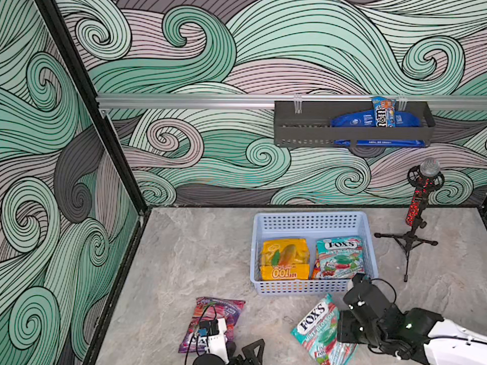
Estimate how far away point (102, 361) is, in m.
0.895
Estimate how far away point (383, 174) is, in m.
1.184
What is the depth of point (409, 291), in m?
1.031
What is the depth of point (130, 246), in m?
1.188
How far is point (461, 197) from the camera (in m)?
1.256
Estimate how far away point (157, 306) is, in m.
0.995
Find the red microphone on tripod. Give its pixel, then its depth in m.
(428, 177), 0.962 m
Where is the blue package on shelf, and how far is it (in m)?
(403, 119), 0.939 m
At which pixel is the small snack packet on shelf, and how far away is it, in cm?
(384, 107), 92.5 cm
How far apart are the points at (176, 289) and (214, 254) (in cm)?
15.3
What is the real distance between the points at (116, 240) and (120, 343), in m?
0.346
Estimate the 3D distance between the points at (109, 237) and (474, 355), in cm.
100.7
